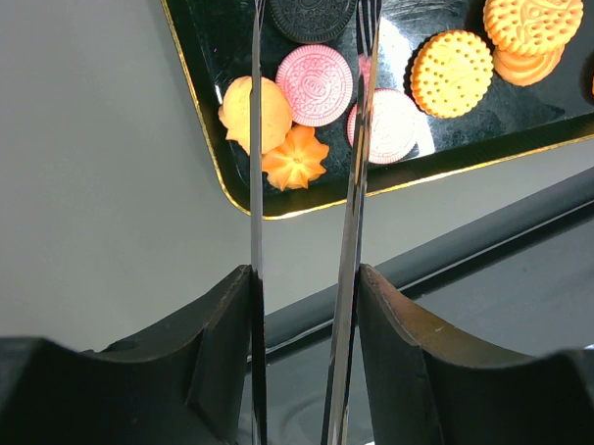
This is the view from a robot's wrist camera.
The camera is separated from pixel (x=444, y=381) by 55 mm.
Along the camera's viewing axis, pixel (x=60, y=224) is 242 mm out.
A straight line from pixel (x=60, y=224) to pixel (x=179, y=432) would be 220 mm long.
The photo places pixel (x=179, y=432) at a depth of 66 mm.
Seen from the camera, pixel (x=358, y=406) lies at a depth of 317 mm.
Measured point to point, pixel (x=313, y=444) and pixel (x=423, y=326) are 292 mm apart.
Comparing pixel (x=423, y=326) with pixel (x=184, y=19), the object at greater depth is pixel (x=184, y=19).
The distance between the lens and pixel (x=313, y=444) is 326 mm.
